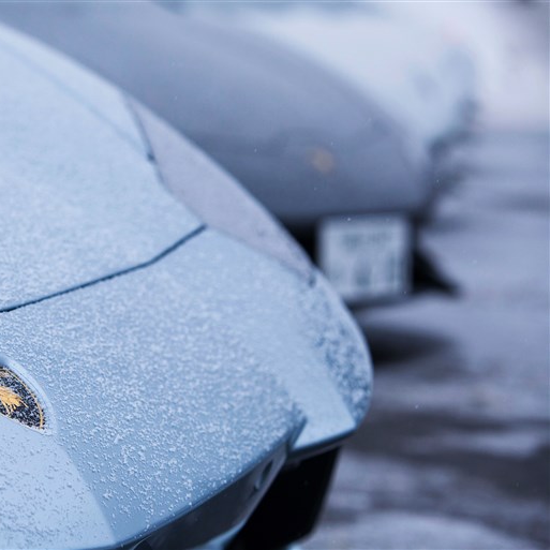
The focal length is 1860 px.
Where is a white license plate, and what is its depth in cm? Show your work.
Pixel: (366, 255)
Opposite edges: (317, 243), (411, 266)
Span in the image = √((411 - 317)² + (266 - 243)²) = 97 px
Actual span ≈ 17.4 cm
Depth = focal length × actual span / span in the image = 1860 × 17.4 / 97 = 333.6 cm
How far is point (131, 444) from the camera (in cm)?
164.4
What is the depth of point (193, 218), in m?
1.985
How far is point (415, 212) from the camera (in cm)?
342.9
